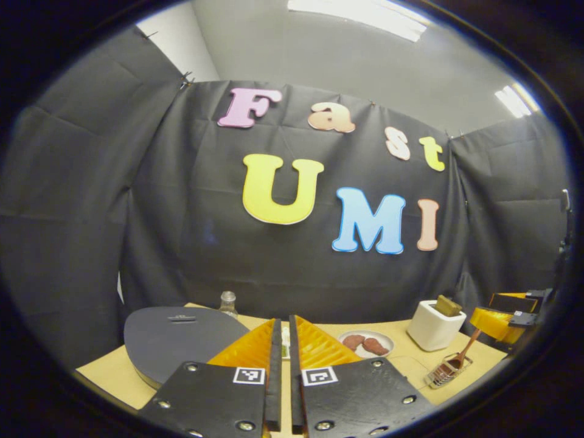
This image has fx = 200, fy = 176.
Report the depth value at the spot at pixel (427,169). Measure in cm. Depth: 90.8 cm.
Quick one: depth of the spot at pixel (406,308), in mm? Estimated at 831 mm.
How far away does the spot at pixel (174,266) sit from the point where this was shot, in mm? Close to 703 mm.
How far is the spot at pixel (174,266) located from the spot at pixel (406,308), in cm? The distance is about 119.5 cm.
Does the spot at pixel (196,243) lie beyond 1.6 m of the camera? No.
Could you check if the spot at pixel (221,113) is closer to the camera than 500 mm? No.
